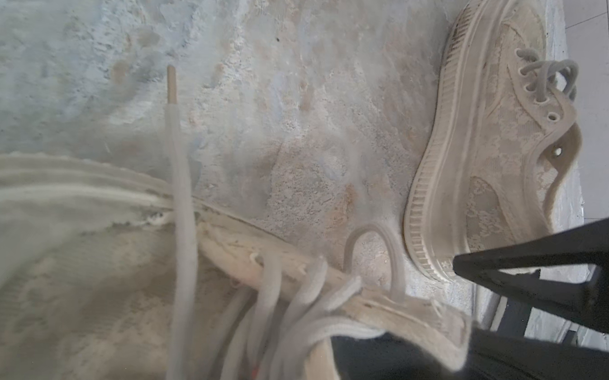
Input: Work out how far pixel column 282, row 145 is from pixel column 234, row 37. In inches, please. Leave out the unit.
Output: 2.1
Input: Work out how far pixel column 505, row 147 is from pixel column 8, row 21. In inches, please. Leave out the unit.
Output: 9.8
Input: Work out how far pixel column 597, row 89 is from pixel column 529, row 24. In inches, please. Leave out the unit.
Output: 16.5
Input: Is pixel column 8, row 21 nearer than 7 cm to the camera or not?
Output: No
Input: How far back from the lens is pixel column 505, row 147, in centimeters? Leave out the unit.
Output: 19.8
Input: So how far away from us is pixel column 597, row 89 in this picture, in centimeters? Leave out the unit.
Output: 49.9
